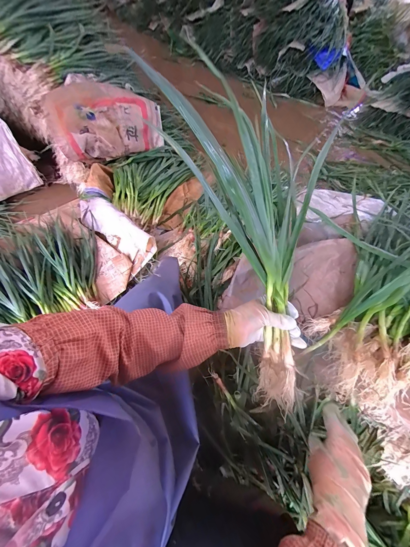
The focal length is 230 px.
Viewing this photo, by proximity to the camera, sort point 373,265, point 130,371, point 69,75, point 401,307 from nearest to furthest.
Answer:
point 130,371 → point 401,307 → point 373,265 → point 69,75

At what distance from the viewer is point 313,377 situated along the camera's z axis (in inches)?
20.29

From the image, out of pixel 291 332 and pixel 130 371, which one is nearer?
pixel 130 371

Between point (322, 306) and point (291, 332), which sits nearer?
point (291, 332)

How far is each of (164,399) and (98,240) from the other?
2.394 feet

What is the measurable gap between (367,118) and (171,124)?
1.618 metres

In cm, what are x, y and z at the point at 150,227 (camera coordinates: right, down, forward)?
(-25.3, -21.4, 107.7)

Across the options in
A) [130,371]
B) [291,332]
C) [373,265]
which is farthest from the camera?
[373,265]

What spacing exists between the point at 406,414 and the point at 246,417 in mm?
314

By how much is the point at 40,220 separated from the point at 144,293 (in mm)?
833

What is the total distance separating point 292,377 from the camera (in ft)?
1.249

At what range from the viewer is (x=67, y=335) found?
10.89 inches

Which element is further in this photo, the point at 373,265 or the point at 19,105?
the point at 19,105

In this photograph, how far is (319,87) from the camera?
2025mm

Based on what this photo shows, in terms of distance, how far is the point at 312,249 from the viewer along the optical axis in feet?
1.895

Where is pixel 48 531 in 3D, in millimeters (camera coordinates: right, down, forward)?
(-123, 202, 184)

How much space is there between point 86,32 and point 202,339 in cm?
169.6

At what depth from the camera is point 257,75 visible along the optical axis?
2.195 m

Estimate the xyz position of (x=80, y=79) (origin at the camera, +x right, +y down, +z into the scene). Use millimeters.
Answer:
(-643, -1007, 1211)

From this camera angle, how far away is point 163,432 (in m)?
0.421

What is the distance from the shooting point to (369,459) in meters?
0.493

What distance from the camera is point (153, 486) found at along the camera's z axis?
1.001 feet

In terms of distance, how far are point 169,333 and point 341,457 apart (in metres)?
0.295
